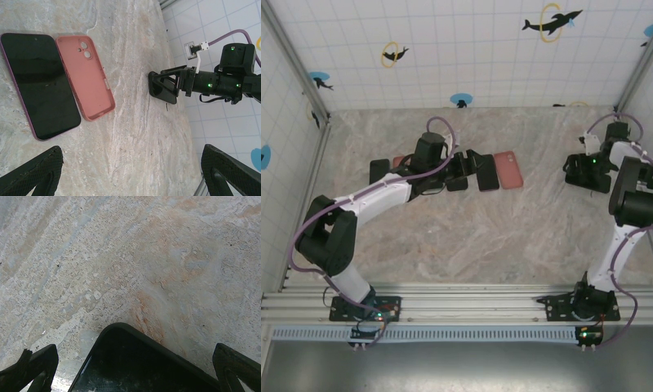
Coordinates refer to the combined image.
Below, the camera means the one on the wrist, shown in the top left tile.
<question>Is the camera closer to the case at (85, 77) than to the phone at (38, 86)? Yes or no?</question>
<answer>No.</answer>
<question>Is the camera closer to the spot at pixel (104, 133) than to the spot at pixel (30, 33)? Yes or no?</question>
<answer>No.</answer>
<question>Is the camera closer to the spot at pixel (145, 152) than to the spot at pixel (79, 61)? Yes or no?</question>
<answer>No.</answer>
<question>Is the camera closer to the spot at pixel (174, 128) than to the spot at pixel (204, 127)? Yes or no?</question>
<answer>Yes.</answer>
